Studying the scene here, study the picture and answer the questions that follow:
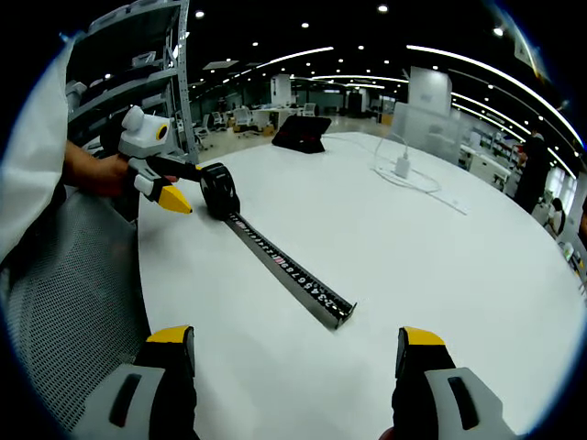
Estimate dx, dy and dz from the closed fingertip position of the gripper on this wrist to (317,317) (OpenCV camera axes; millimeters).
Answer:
(16, 17, 42)

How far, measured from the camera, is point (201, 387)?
0.362ft

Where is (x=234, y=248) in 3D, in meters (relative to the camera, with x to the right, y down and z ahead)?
(-0.079, 0.021, 0.239)

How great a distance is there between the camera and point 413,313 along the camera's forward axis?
16.1cm

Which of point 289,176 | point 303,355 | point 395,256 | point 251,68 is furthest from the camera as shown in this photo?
point 251,68

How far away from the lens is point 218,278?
0.203 meters

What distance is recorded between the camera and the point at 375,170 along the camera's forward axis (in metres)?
0.428

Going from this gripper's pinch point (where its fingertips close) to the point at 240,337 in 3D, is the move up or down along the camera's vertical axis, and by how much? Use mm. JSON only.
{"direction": "down", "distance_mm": 33}

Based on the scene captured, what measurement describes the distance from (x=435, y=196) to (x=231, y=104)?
6.170m

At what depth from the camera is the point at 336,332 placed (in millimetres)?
156

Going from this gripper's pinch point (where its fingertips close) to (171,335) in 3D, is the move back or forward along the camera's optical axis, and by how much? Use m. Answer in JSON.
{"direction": "back", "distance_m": 0.045}

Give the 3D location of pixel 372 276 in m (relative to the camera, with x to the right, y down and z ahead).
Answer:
(0.085, 0.049, 0.201)

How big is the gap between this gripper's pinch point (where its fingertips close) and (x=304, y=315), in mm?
47

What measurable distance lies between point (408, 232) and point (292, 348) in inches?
8.90

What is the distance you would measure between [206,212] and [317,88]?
592.8cm

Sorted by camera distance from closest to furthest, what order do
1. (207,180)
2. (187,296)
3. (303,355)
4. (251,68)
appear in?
(303,355)
(187,296)
(207,180)
(251,68)

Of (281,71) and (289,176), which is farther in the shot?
(281,71)

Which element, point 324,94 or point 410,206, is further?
point 324,94

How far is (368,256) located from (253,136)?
410.9 cm

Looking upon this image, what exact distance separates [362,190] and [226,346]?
0.333 m

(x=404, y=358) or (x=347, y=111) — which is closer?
(x=404, y=358)

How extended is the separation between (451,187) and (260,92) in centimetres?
620.9

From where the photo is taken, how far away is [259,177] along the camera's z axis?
1.306 ft

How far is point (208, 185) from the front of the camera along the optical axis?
0.938 feet

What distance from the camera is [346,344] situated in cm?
14.6

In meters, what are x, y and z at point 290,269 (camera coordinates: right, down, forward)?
(-0.007, 0.040, 0.206)

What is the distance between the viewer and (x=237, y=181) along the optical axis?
39.2 cm
